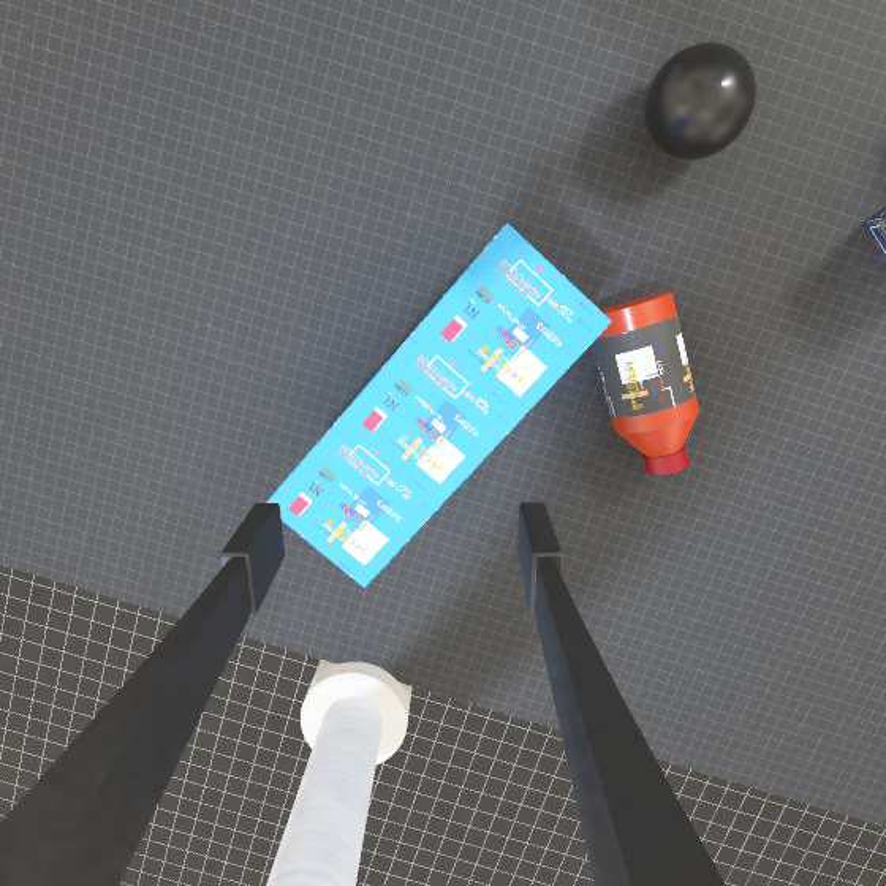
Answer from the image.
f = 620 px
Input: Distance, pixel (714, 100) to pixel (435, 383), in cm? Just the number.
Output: 24.2
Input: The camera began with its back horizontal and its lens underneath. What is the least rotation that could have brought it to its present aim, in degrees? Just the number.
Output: 12
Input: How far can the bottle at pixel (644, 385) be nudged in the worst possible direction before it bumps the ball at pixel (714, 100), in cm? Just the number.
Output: 8.6
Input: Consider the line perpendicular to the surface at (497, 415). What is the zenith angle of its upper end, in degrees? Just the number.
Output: 0
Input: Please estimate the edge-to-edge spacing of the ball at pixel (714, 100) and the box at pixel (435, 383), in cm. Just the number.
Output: 11.7
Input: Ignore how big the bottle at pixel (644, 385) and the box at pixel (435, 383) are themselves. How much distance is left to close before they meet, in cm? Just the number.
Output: 0.7
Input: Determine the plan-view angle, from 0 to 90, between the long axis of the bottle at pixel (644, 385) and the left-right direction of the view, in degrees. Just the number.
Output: 73
